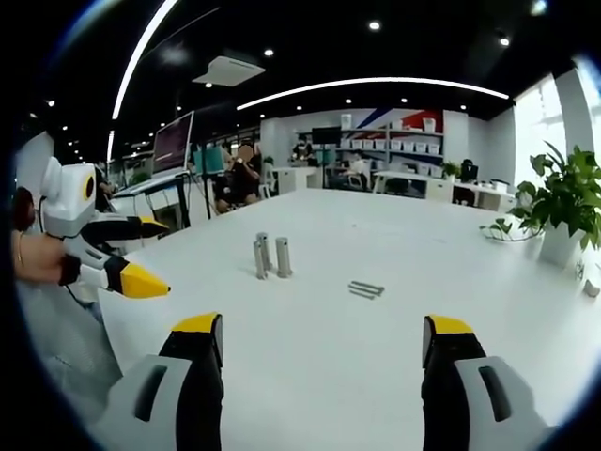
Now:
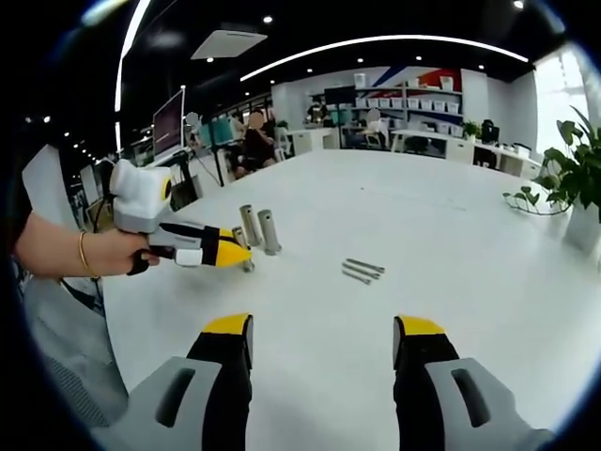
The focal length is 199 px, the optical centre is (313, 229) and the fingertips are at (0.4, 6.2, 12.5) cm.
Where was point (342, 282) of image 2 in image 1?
[349, 300]
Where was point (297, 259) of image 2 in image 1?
[307, 281]
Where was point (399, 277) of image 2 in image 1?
[396, 295]
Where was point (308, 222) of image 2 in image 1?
[311, 251]
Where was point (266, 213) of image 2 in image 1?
[283, 240]
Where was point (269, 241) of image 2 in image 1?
[283, 265]
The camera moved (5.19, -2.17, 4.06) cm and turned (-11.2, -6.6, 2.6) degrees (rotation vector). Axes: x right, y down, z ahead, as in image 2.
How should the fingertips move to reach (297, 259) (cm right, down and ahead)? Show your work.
In image 1: (307, 281)
Lens distortion: small
With the camera's turn undone = (307, 281) rotated by (11.2, 6.6, -2.6) degrees = (331, 241)
Parallax in x = 331 - 297 = 34 px
Pixels from centre = 331 - 313 = 18 px
Depth = (focal length * move right - pixels from centre * move ahead) / parallax = (199 * 5.19 - 18 * 4.06) / 34 = (1032.81 - 73.08) / 34 = 959.73 / 34 = 28.2 cm
Right of the camera = (x - centre x) * depth / focal length = (297 - 313) * 28.2 / 199 = -2.3 cm
Down from the camera = (y - centre y) * depth / focal length = (259 - 229) * 28.2 / 199 = 4.3 cm
Offset = (right, down, depth) - fingertips = (-2.3, 4.3, 28.2) - (0.4, 6.2, 12.5) = (-2.7, -1.9, 15.7) cm
Between the fingers? no
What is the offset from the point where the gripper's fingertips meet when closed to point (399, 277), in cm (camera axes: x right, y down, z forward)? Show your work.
In image 1: (396, 295)
Lens distortion: too large to triangulate
Depth ≈ 22.3 cm
Right of the camera ≈ 10.6 cm
Down from the camera ≈ 5.9 cm
Offset = (right, down, depth) - fingertips = (10.6, 5.9, 22.3) - (0.4, 6.2, 12.5) = (10.2, -0.3, 9.8) cm
Between the fingers? no
